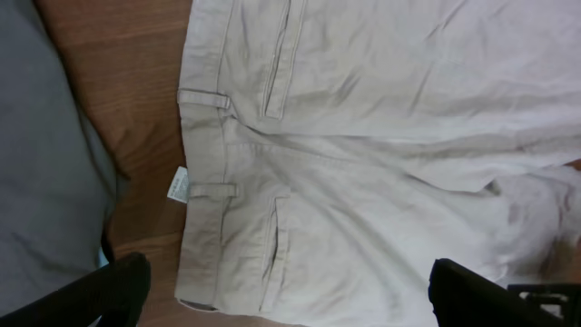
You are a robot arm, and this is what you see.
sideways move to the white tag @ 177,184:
Left 12.7 centimetres.
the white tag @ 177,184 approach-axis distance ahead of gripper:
21.2 centimetres.
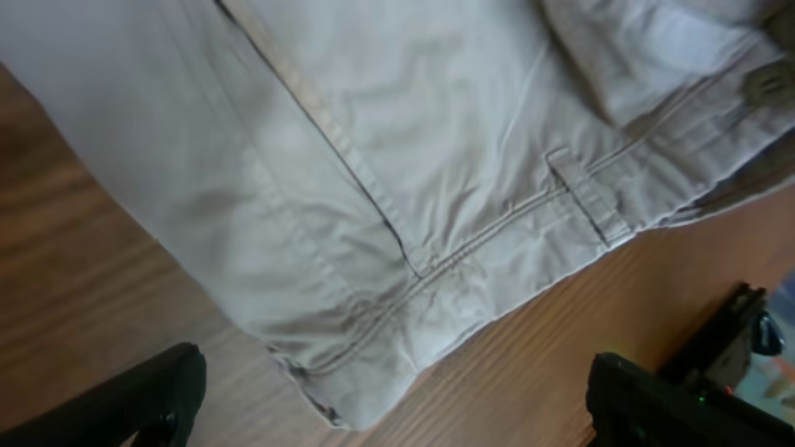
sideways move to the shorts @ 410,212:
Right 0.6 centimetres.
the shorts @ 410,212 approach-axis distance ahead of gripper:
11.6 centimetres.
